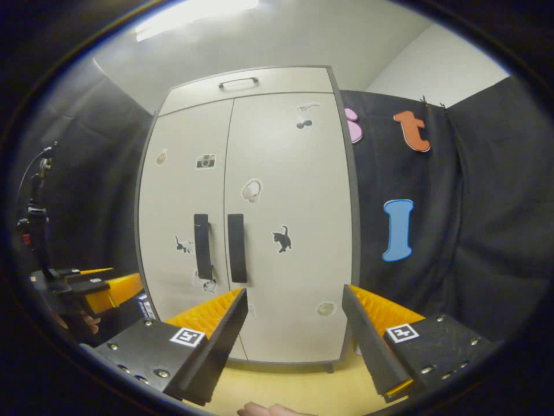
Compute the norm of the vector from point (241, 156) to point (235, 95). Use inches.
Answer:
8.3 in.
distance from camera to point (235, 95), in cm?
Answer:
38.1 cm.
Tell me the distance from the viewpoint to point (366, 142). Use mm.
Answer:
714 mm.
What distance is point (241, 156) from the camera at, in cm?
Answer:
36.3 cm.
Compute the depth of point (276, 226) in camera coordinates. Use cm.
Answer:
34.8 cm.
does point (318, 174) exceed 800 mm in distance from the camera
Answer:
No.
